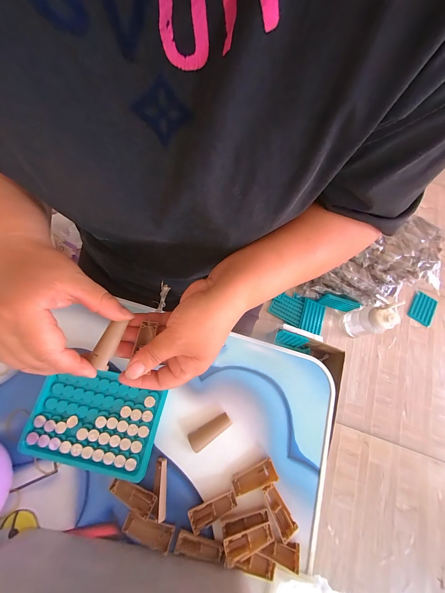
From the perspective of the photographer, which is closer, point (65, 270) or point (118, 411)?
point (65, 270)

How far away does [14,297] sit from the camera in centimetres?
15.4

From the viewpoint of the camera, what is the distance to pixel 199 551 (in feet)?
0.723

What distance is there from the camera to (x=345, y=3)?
4.20 inches

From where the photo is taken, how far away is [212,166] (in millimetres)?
160

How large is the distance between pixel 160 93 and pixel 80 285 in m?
0.155

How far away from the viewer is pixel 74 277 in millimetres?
189

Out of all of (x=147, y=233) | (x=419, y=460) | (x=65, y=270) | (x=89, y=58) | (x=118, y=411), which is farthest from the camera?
(x=419, y=460)

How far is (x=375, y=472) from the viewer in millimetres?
710

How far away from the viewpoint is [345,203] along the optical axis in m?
0.204

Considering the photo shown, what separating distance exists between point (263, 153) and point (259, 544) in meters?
0.348

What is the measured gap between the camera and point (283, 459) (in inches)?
9.97

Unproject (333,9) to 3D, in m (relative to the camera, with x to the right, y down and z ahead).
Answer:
(0.054, -0.140, 0.109)

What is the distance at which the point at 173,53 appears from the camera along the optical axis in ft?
0.443

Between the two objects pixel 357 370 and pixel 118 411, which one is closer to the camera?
pixel 118 411

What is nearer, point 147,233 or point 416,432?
point 147,233

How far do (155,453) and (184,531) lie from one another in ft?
0.247

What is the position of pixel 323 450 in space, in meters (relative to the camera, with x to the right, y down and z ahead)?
(0.116, 0.177, 0.257)

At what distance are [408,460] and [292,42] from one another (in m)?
1.063

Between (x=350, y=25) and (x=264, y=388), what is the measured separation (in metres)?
0.297

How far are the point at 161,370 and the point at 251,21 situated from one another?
247 mm

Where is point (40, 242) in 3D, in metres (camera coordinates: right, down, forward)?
(-0.158, -0.046, 0.193)

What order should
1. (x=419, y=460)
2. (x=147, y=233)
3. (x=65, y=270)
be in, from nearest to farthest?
(x=65, y=270) < (x=147, y=233) < (x=419, y=460)
